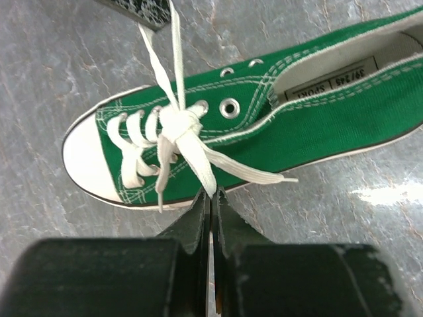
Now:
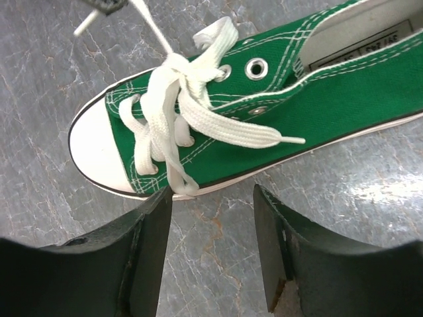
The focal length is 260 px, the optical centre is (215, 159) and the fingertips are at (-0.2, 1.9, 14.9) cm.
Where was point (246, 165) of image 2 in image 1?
[225, 181]
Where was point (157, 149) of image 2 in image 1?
[142, 166]
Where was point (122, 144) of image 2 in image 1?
[111, 158]
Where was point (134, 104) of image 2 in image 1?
[121, 124]
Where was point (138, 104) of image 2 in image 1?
[125, 124]
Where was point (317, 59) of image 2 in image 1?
[292, 87]
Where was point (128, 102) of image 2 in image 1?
[116, 120]
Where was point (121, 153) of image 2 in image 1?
[110, 166]
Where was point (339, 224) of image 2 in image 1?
[311, 239]
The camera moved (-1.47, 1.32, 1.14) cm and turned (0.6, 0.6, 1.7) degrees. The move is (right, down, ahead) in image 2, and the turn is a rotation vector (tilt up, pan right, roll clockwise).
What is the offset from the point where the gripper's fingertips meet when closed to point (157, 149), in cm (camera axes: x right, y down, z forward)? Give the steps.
Match in image 1: (142, 166)
Lens distortion: small
Corrected for the turn = (142, 166) rotated by (-0.6, -0.6, -1.7) degrees = (139, 171)
Parallax in y = 171 - 149 = 22 px
Pixels from centre = 171 - 159 = 12 px
Depth = (focal length * move down - pixels from centre * move ahead) / parallax = (260 * 1.32 - 12 * 1.14) / 22 = (343.2 - 13.68) / 22 = 329.52 / 22 = 15.0 cm
Right of the camera = (x - centre x) * depth / focal length = (157 - 215) * 15.0 / 260 = -3.3 cm
Down from the camera = (y - centre y) * depth / focal length = (149 - 159) * 15.0 / 260 = -0.6 cm
Offset = (right, down, depth) - fingertips = (-3.3, -0.6, 15.0) - (-0.2, 1.9, 14.9) = (-3.1, -2.5, 0.1) cm
Between the fingers? no
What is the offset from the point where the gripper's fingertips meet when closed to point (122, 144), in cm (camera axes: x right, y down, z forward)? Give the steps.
Match in image 1: (111, 158)
Lens distortion: small
Corrected for the turn = (111, 158) rotated by (-0.6, -0.6, -1.7) degrees = (108, 164)
Parallax in y = 164 - 144 = 20 px
Pixels from centre = 164 - 159 = 5 px
Depth = (focal length * move down - pixels from centre * move ahead) / parallax = (260 * 1.32 - 5 * 1.14) / 20 = (343.2 - 5.7) / 20 = 337.5 / 20 = 16.9 cm
Right of the camera = (x - centre x) * depth / focal length = (122 - 215) * 16.9 / 260 = -6.0 cm
Down from the camera = (y - centre y) * depth / focal length = (144 - 159) * 16.9 / 260 = -1.0 cm
Offset = (right, down, depth) - fingertips = (-6.0, -1.0, 16.9) - (-0.2, 1.9, 14.9) = (-5.8, -2.9, 2.0) cm
Between the fingers? no
